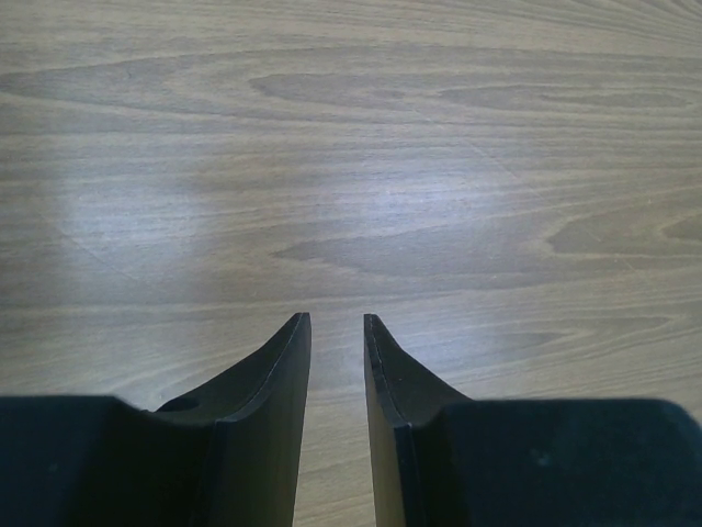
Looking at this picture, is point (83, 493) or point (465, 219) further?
point (465, 219)

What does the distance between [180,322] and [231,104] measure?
0.403ft

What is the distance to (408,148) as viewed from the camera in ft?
0.863

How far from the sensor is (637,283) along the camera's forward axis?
331 mm

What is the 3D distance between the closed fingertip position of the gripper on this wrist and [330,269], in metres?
0.113

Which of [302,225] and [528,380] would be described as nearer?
[302,225]

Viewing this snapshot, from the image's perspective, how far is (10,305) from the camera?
0.215 m

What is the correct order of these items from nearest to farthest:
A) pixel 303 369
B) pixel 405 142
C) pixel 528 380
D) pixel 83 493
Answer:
1. pixel 83 493
2. pixel 303 369
3. pixel 405 142
4. pixel 528 380

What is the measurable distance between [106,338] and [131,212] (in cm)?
7.0

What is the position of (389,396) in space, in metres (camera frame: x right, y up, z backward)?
(0.007, -0.023, -0.077)

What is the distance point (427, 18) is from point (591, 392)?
0.972ft

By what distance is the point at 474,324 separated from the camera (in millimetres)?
294

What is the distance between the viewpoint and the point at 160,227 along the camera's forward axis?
230 millimetres

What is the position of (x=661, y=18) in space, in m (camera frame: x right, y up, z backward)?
(0.219, 0.178, -0.303)

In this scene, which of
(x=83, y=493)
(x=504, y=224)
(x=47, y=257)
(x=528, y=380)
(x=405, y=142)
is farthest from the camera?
(x=528, y=380)

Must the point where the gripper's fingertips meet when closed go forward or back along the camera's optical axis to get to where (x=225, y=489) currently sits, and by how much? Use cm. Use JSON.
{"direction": "back", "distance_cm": 9.0}

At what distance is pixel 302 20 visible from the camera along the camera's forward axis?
0.771 ft

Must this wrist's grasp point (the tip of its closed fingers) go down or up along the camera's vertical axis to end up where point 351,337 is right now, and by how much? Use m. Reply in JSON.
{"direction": "down", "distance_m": 0.024}

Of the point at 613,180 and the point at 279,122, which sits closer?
the point at 279,122

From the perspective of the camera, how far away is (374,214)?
0.263 metres

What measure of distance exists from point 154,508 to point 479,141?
0.275 m

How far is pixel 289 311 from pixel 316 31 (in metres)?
0.160

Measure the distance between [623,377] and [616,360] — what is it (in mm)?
17

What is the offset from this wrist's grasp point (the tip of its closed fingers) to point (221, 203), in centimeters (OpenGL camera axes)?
(-6.7, 5.5, -8.8)

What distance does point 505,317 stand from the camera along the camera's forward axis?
301 millimetres

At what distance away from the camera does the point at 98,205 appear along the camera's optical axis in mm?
220

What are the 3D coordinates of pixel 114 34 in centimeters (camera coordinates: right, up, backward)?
(-11.9, 11.7, -21.1)
